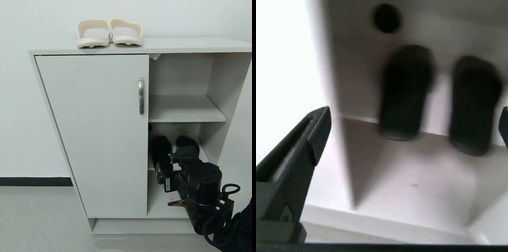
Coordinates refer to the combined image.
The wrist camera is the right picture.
<question>How far does the camera sit from the black slippers at (x=406, y=98), in cm?</question>
<answer>32.6 cm.</answer>
<question>Pixel (x=366, y=52) — depth, in cm?</question>
<answer>39.8 cm.</answer>
<question>Pixel (x=345, y=57) is how far from the camera, in cm?</question>
<answer>39.7 cm.</answer>
<question>Of pixel (x=346, y=52) and pixel (x=491, y=77), which lies nearer to the camera?</question>
<answer>Pixel (x=491, y=77).</answer>
<question>What is the depth value of pixel (x=393, y=130), in cm?</question>
<answer>30.2 cm.</answer>
<question>closest to cam between pixel (x=503, y=53) and pixel (x=485, y=124)?</question>
<answer>Pixel (x=485, y=124).</answer>
